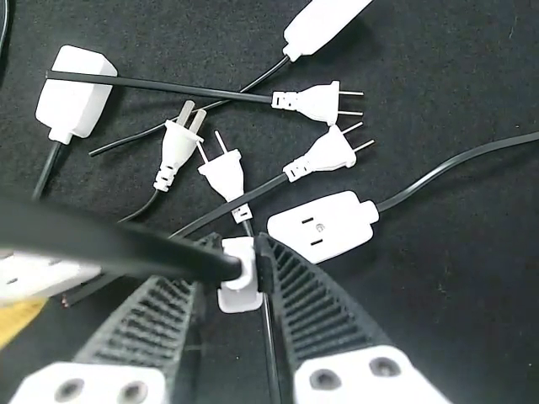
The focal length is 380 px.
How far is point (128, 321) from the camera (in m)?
0.090
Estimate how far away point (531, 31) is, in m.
0.231
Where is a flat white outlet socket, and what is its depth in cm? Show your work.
Pixel: (324, 222)
Edges: (315, 200), (335, 256)
Span in pixels = √((335 − 315)² + (256 − 200)²) = 59 px
Actual span ≈ 3.0 cm
Depth = focal length × actual span / span in pixels = 380 × 3.0 / 59 = 19.3 cm
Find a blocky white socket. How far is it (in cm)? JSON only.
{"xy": [77, 101], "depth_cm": 22.2}
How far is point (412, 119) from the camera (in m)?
0.224
